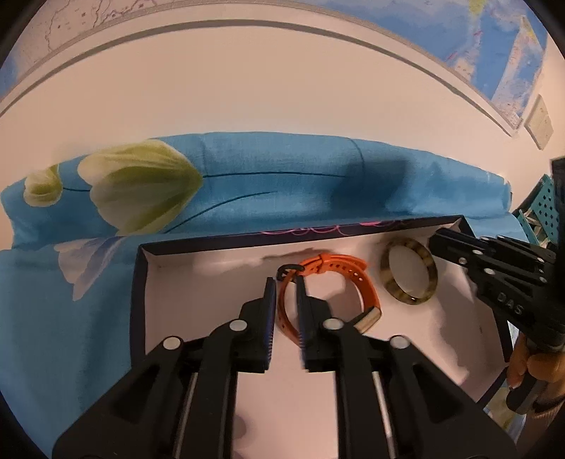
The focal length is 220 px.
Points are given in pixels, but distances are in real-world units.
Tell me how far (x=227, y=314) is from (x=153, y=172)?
5.03 inches

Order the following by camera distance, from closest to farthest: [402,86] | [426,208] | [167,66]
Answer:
[167,66] → [402,86] → [426,208]

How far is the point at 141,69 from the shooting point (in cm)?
9.9

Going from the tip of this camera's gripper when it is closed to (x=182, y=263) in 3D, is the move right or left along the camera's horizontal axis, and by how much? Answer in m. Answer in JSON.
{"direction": "left", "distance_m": 0.067}

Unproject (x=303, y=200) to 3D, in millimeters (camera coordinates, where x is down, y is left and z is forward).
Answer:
(-25, -17, 202)

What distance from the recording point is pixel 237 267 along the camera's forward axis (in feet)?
0.461

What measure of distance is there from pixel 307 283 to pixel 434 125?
224 mm

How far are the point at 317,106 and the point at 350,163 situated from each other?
6.1 centimetres

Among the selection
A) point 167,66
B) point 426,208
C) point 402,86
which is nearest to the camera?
point 167,66

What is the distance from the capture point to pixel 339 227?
0.143 metres

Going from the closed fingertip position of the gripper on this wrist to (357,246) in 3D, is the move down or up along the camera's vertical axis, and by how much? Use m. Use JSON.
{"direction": "up", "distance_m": 0.020}

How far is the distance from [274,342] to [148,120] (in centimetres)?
19.0

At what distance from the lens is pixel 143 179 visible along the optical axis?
6.07 inches

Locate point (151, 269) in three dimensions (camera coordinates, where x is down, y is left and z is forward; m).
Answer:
(0.027, 0.085, 0.119)

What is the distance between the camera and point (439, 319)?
14.2 centimetres

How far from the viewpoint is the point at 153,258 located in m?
0.120

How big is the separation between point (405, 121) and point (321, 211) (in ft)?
0.437

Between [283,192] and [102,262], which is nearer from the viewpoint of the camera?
[102,262]

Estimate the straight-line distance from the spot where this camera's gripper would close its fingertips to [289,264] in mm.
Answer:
13

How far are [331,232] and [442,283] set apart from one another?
0.132 m

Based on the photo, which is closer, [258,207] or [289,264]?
[289,264]

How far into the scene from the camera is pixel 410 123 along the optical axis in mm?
183

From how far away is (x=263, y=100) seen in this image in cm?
14.9

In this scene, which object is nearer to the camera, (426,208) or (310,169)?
(310,169)

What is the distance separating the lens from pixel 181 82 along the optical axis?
0.120 metres

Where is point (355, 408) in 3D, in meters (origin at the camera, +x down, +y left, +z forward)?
(0.046, -0.018, 0.039)

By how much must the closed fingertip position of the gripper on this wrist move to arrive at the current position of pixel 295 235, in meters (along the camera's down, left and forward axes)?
(-0.030, -0.007, 0.008)
